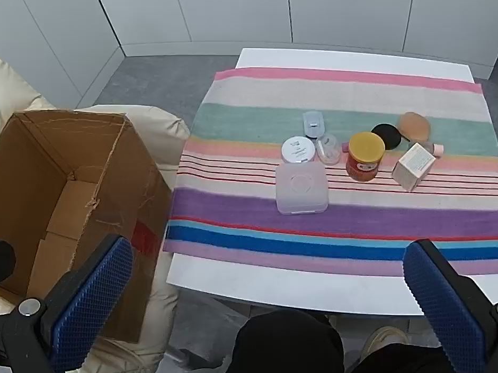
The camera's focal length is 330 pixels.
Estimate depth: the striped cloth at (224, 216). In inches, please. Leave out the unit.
19.7
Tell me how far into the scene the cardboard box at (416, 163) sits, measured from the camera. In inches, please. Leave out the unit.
18.3
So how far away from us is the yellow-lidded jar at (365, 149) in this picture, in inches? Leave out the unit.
18.7
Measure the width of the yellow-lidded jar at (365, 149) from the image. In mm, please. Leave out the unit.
52
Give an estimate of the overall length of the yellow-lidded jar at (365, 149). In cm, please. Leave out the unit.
7.9
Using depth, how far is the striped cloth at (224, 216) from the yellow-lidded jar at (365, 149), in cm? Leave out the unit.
24.0
